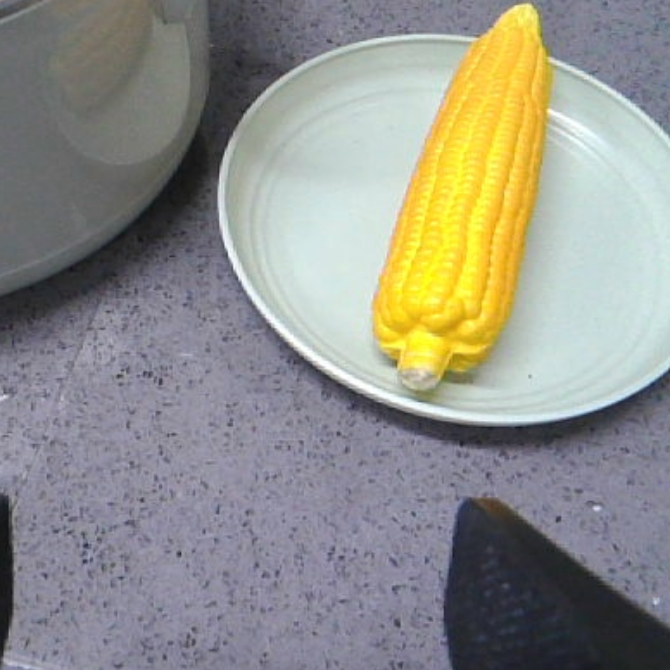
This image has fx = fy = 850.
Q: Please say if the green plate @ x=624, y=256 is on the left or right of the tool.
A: right
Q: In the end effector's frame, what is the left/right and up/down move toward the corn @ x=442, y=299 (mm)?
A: 72 right and 20 down
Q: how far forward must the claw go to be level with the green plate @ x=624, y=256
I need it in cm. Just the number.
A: 24.1
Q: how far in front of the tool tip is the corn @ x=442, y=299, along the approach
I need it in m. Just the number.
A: 0.179
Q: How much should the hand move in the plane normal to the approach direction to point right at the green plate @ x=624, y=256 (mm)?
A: 160 right and 22 down
